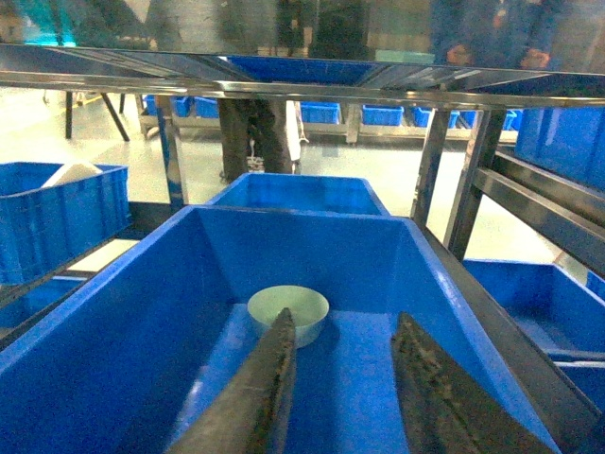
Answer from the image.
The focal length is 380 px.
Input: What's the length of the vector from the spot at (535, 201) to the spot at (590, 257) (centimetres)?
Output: 17.7
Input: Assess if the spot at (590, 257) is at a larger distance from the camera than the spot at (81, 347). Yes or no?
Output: yes
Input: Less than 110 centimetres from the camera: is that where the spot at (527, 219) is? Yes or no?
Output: yes
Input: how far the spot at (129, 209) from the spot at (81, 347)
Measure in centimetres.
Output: 80.5
